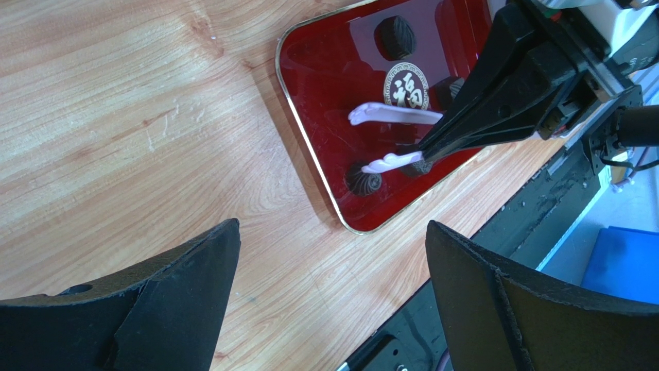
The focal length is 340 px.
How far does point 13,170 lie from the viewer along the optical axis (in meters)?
0.174

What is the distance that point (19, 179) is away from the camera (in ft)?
0.576

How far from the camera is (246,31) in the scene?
228 mm

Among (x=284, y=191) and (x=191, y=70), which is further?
(x=284, y=191)

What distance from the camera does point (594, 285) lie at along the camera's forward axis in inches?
20.11

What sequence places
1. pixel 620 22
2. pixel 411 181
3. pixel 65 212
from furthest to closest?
pixel 411 181, pixel 65 212, pixel 620 22

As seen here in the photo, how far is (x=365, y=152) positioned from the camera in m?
0.288

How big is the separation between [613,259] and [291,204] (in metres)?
0.534

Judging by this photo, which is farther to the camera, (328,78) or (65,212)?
(328,78)

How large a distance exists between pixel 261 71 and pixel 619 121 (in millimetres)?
560

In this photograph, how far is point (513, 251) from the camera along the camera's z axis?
418 mm

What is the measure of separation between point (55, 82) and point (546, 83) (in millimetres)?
257

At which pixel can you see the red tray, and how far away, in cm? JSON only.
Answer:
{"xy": [325, 93], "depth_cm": 26.2}

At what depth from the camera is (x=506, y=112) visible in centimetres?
19.9

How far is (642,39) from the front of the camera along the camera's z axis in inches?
6.79

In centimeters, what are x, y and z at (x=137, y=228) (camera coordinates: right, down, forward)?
(-12.2, 2.5, 20.6)

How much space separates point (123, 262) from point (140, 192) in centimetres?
4.4

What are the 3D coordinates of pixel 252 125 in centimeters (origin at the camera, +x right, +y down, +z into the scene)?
(-5.8, -4.5, 23.7)
